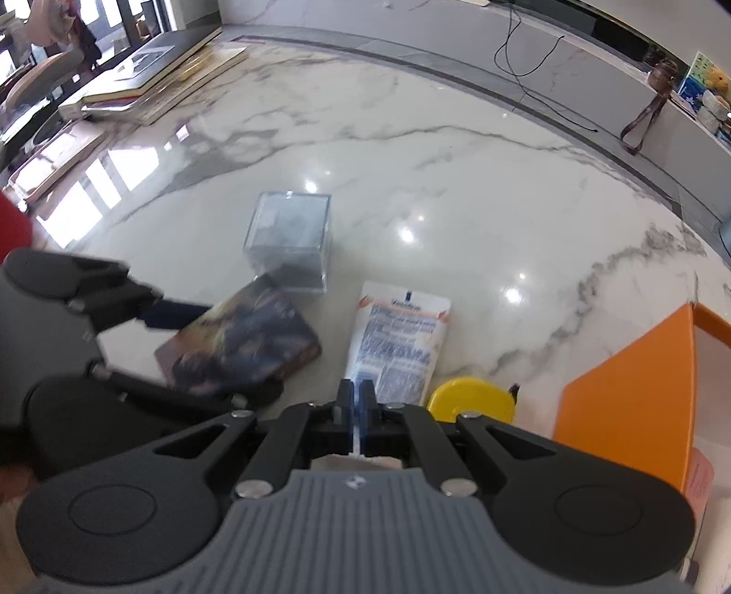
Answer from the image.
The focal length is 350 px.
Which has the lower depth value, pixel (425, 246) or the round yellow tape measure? The round yellow tape measure
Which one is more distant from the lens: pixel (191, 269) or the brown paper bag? Can't see any brown paper bag
